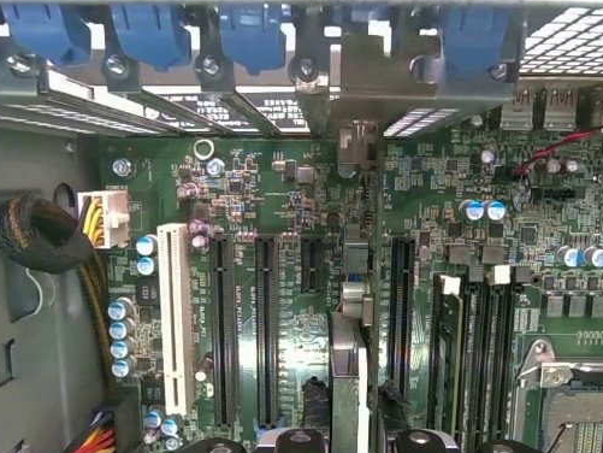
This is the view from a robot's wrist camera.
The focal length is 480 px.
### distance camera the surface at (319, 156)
approximately 21.2 cm

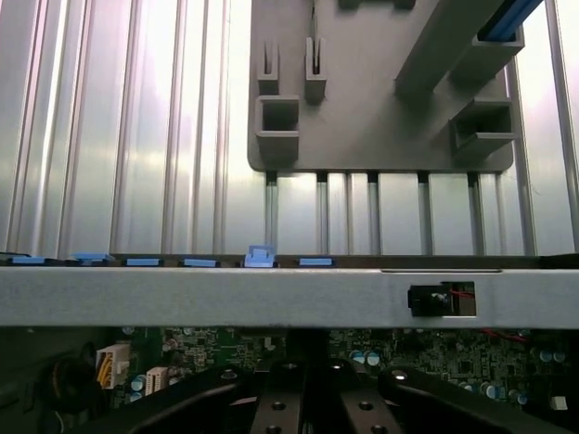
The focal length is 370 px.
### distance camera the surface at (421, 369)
approximately 24.2 cm

